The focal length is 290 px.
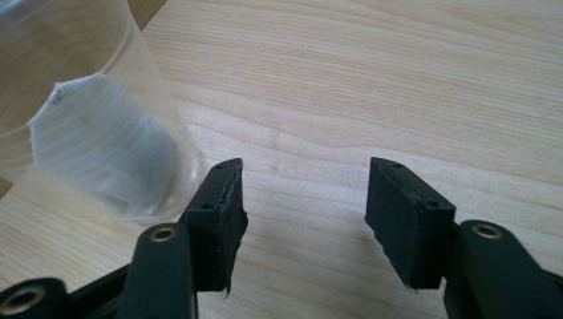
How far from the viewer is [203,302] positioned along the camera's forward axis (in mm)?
106

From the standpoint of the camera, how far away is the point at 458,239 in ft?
0.212

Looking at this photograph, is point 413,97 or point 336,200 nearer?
point 336,200

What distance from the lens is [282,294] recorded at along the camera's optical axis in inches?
4.20

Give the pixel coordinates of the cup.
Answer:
[80, 100]

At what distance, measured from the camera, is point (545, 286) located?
1.95 inches

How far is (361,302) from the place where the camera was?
10.3cm

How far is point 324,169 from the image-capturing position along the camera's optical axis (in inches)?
5.12

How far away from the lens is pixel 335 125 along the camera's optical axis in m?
0.141

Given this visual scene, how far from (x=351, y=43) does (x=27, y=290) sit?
0.566 ft

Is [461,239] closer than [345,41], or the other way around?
[461,239]

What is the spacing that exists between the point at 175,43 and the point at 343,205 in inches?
5.86

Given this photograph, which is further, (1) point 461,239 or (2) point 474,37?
(2) point 474,37

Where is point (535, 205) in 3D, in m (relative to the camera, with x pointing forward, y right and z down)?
(0.113, 0.100, 0.018)

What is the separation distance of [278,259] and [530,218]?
9.9 centimetres

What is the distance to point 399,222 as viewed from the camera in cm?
7.7

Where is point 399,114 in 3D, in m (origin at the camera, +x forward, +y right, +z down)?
(0.140, 0.057, -0.022)

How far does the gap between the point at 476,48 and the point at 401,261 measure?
0.140m

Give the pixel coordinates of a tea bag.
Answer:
(100, 153)
